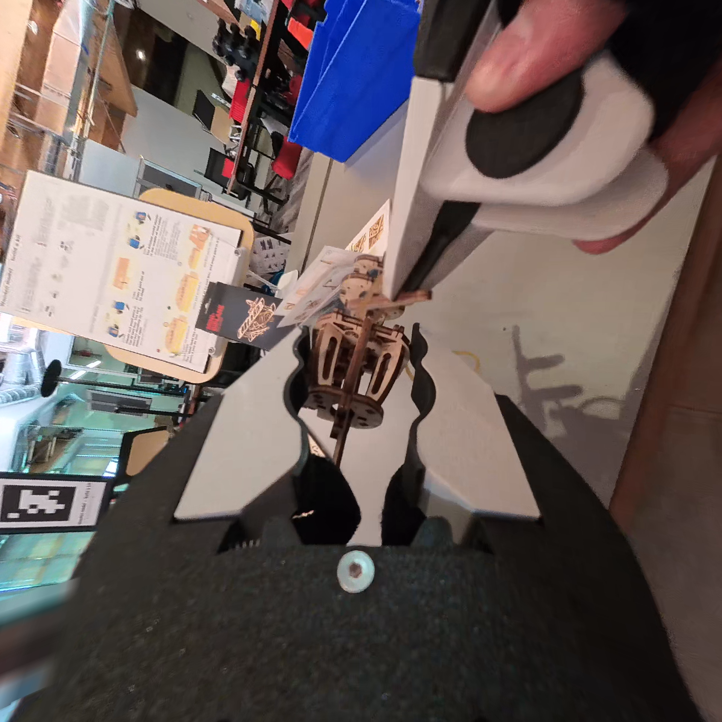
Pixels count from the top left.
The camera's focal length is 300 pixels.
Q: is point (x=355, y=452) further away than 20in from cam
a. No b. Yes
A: a
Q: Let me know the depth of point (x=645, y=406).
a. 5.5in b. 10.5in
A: a
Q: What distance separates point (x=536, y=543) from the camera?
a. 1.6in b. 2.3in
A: b
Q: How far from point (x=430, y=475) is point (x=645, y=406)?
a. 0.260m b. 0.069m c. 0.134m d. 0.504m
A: c
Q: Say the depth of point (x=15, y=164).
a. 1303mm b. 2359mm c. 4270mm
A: c
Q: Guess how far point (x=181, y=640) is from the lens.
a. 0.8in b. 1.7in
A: b
